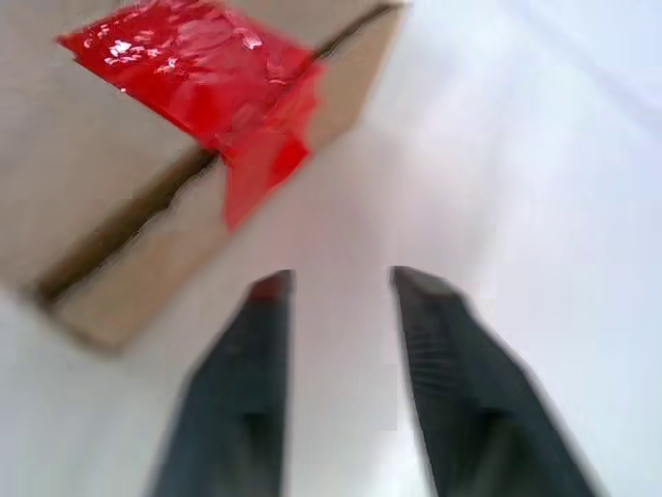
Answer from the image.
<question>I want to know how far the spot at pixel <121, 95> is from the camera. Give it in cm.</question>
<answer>Approximately 11.2 cm</answer>
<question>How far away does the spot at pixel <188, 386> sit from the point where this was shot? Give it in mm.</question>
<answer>Approximately 63 mm</answer>
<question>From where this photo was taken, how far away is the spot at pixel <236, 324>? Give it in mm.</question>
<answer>Approximately 73 mm</answer>
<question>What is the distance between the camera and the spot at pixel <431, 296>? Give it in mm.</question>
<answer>Approximately 77 mm</answer>
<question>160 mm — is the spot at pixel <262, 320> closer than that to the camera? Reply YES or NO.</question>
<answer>YES</answer>
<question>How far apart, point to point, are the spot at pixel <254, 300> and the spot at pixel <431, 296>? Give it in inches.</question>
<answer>Approximately 1.3 in</answer>
